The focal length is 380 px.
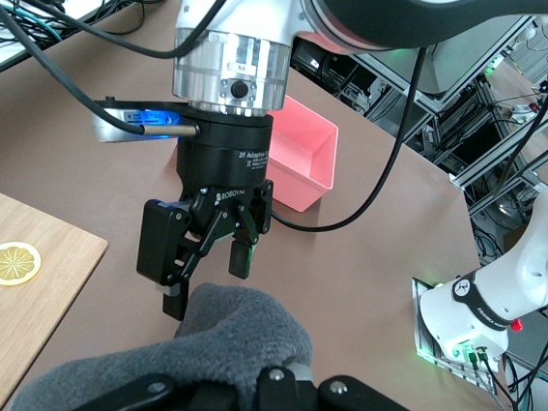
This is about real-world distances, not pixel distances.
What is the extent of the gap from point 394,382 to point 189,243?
0.57 metres

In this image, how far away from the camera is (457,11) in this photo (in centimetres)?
20.7

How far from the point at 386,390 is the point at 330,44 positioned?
62.8cm

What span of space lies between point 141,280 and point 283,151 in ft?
1.72

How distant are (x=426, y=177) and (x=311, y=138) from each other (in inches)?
20.86

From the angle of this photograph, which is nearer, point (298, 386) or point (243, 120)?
point (298, 386)

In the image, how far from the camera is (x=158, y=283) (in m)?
0.30

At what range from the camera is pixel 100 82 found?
77.8 centimetres

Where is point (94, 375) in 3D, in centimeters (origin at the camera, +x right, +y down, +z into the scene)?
(-6.0, 5.7, 12.6)

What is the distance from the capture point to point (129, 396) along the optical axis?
0.10 metres

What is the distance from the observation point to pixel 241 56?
27.7 centimetres

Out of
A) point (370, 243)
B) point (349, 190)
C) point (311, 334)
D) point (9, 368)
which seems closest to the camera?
point (9, 368)

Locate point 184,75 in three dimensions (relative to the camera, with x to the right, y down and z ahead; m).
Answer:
(-0.070, -0.101, 0.292)

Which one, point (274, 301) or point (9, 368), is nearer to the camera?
point (274, 301)

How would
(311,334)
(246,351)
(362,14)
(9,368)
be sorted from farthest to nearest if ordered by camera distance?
1. (311,334)
2. (9,368)
3. (362,14)
4. (246,351)

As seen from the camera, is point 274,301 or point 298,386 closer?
point 298,386

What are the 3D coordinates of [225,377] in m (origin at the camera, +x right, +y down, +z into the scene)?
(-0.015, 0.053, 0.116)

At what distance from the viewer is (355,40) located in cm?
24.2

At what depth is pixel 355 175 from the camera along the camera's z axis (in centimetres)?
106.1

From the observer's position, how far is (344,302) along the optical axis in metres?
0.76

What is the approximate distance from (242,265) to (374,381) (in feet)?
1.45

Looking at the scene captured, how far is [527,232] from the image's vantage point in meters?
0.68
